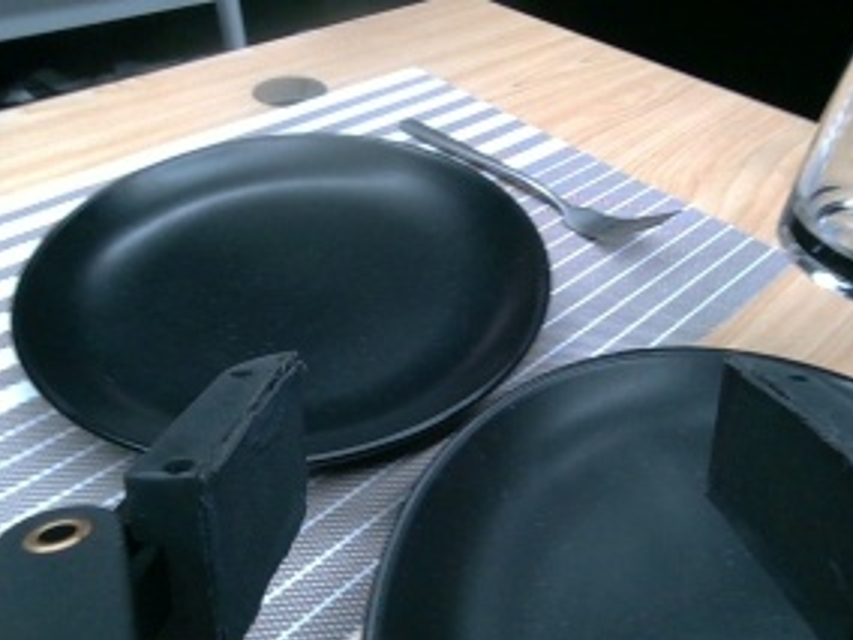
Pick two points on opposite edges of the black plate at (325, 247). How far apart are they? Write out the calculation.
True size ≈ 20.6 cm
Edges: (22, 273), (543, 316)
Size in the image = √((543 - 22)² + (316 - 273)²) = 523 px
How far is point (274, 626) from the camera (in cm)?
19.2
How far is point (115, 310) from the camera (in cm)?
26.5
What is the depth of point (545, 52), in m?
0.52
